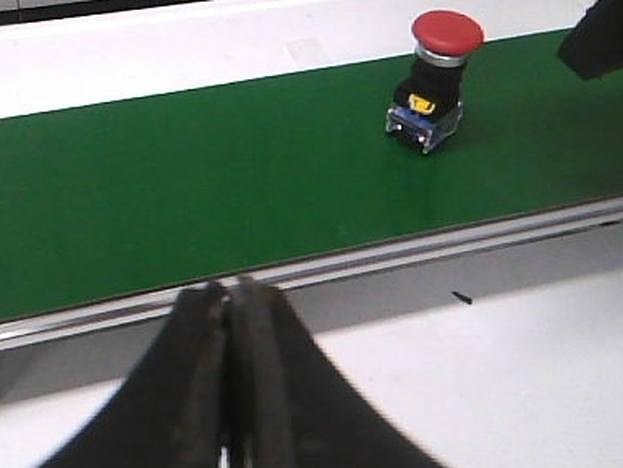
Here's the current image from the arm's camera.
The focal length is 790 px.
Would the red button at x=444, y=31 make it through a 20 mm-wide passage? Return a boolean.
false
